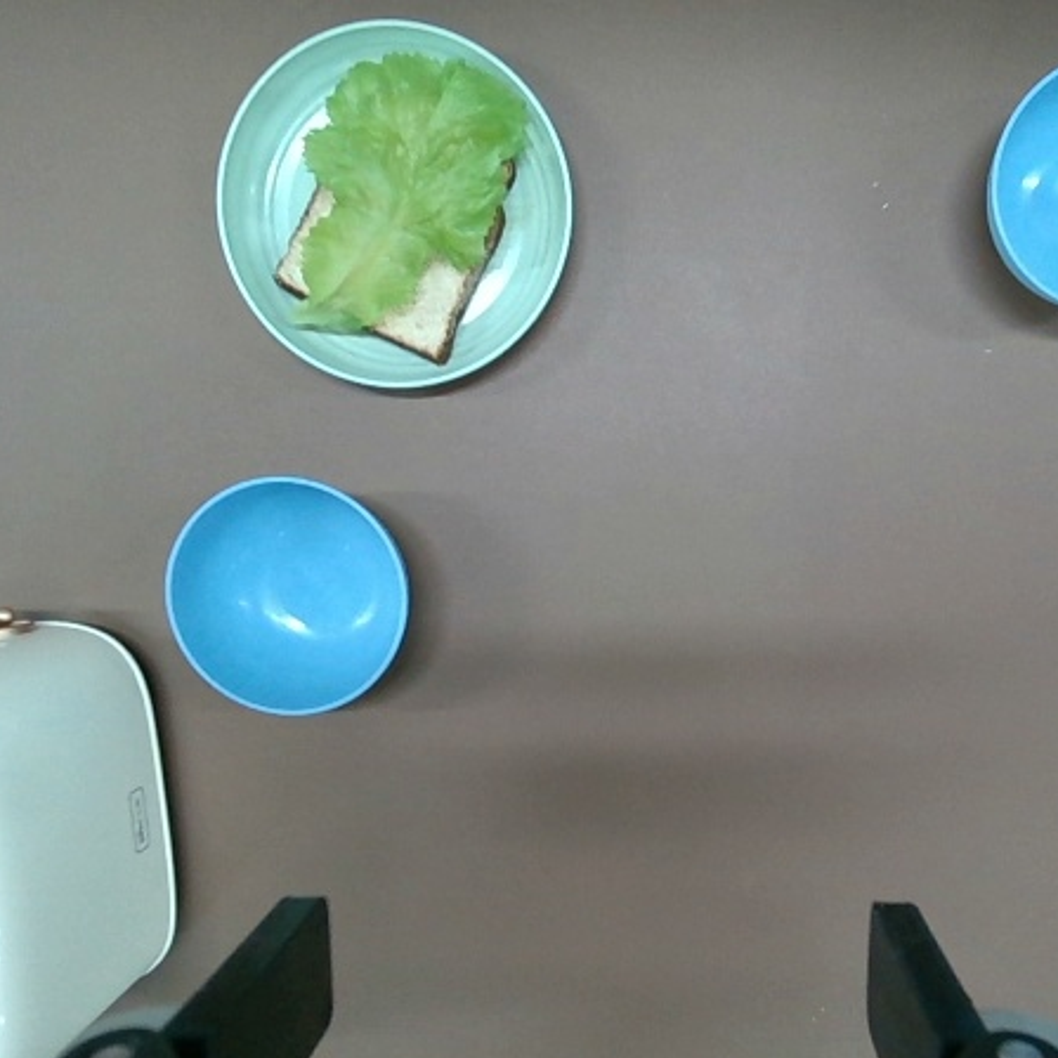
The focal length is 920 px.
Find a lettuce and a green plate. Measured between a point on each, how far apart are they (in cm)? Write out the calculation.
Lettuce: at (414, 142), depth ≈ 50.3 cm
Green plate: at (263, 175), depth ≈ 51.6 cm
Gap across the image ≈ 9.1 cm
Depth gap = 51.6 − 50.3 = 1.3 cm
Total distance = √(gap across the image² + depth gap²) = √(9.1² + 1.3²) = 9.2 cm
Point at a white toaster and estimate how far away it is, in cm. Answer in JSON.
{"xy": [31, 789], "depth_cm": 45.1}
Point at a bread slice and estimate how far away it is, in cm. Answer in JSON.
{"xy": [426, 324], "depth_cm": 51.9}
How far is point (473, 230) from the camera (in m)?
0.496
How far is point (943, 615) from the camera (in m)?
0.561
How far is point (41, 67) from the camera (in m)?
0.520
